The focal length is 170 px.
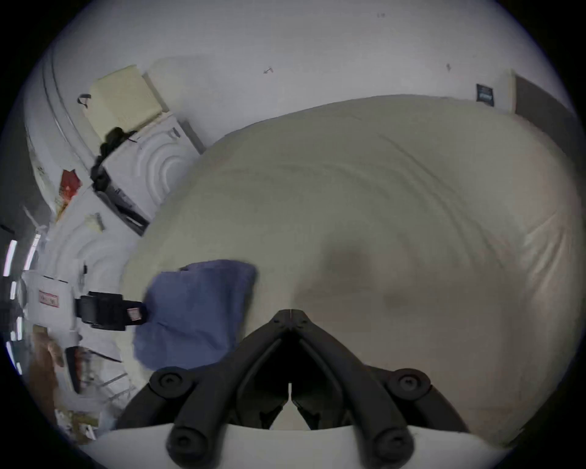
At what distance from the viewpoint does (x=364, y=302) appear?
157 mm

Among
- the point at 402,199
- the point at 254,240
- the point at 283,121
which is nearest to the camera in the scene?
the point at 402,199

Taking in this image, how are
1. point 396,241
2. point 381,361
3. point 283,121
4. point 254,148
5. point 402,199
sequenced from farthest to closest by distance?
point 283,121 → point 254,148 → point 402,199 → point 396,241 → point 381,361

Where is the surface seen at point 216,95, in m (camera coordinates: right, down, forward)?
(-0.446, -0.815, 0.735)

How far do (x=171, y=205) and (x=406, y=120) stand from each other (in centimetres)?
80.5

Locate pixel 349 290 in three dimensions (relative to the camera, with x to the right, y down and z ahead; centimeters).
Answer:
(5.9, 5.9, 17.0)

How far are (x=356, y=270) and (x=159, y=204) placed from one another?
904mm

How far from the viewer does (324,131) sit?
0.429m

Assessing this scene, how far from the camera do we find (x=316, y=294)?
180mm

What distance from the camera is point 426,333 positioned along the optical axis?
0.373 ft

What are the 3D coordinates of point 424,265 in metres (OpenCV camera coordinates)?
(0.142, 0.033, 0.151)

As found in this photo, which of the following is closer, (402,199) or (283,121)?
(402,199)

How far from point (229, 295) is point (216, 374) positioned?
0.550 feet

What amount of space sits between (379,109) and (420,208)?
50.1 centimetres

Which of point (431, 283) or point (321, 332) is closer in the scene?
point (321, 332)

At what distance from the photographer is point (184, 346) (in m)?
0.180

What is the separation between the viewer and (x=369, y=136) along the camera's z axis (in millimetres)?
342

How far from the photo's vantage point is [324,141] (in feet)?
1.266

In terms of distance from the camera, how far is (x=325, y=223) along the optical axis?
232 mm

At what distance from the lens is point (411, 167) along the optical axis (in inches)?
9.38

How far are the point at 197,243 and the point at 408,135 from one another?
51.8 cm

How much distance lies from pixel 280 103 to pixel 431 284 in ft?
3.350

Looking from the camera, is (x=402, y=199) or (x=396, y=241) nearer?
(x=396, y=241)
